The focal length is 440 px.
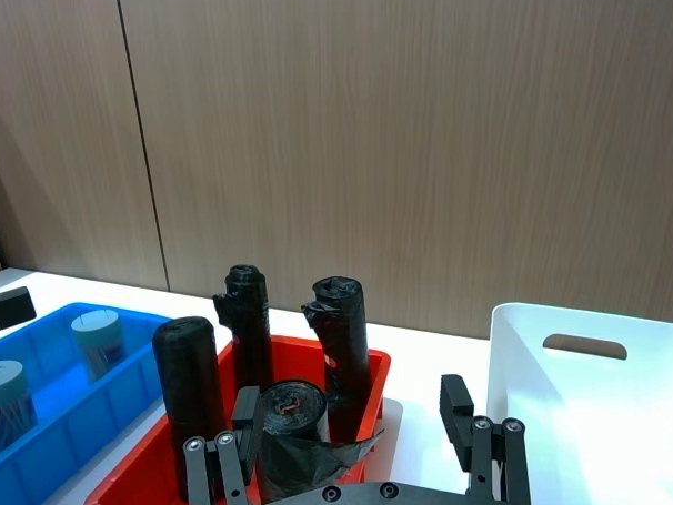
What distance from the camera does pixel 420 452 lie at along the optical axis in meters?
0.42

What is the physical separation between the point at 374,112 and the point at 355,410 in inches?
13.96

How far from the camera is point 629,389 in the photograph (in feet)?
1.45

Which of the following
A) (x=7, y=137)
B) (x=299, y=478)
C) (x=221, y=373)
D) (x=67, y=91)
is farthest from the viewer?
(x=7, y=137)

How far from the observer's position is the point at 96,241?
77.1 centimetres

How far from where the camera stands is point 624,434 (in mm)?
429

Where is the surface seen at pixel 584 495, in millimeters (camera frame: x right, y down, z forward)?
(216, 212, 373)

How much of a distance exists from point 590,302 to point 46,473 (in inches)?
23.98

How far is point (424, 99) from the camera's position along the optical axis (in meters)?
0.53

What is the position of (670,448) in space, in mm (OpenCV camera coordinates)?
(317, 187, 407)

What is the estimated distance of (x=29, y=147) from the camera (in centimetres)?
73.3

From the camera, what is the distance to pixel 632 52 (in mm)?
444

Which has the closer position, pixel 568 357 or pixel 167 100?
pixel 568 357

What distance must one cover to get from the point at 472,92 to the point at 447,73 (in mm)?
37

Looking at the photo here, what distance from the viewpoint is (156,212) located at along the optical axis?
711 millimetres

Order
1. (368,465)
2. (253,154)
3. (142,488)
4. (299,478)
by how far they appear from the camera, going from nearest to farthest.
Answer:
(299,478)
(142,488)
(368,465)
(253,154)

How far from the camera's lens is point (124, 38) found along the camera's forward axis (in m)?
0.61

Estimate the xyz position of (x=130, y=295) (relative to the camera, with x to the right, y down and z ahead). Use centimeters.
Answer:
(-35.3, 7.4, 75.0)

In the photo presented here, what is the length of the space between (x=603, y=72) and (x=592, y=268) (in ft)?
0.74

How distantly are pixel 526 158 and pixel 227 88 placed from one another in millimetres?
402

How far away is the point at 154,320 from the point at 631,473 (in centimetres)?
52.3

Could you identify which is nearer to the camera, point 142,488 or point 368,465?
point 142,488

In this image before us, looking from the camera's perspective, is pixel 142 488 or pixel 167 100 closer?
pixel 142 488
